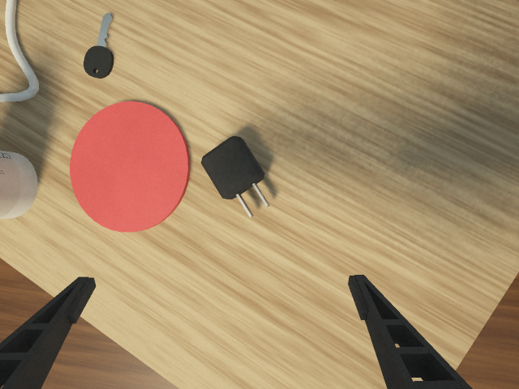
To grasp the coaster seen at 130,167, the jaws have to slide left.
Relative to the jaws and in their own frame, pixel 449,353 is 13 centimetres to the right, 8 centimetres down and 3 centimetres forward.
To line up on the plug seen at 233,170, the camera view shows the gripper should go up.
The key seen at 100,53 lies to the gripper's left.
Seen from the wrist camera, the key seen at 100,53 sits off the gripper axis vertically, at 7 centimetres up.
